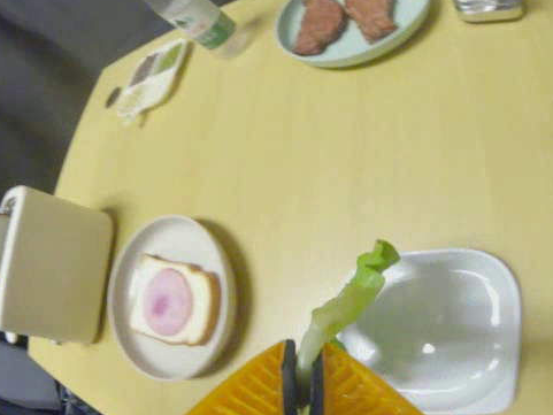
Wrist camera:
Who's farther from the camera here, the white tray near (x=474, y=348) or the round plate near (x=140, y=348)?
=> The round plate is further.
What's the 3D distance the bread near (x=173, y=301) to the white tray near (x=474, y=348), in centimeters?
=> roughly 29.8 cm
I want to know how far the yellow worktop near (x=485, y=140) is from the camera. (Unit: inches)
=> About 11.3 in.
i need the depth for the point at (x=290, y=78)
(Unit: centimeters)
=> Around 44.3 cm.
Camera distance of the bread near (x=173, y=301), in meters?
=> About 0.385 m.
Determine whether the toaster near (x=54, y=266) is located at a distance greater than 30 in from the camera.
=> no
